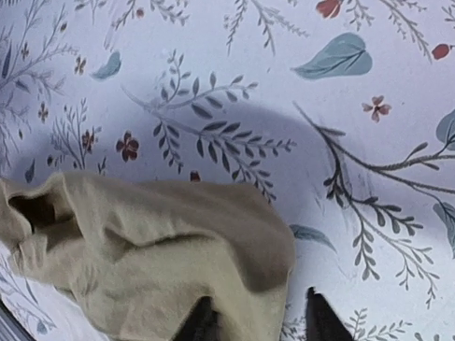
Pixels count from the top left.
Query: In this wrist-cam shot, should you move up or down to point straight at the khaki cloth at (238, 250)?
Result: Up
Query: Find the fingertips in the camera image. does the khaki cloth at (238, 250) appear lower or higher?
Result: Higher
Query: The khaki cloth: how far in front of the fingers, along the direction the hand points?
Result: Approx. 1.7 cm
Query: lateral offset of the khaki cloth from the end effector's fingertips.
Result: Left by 0.8 cm
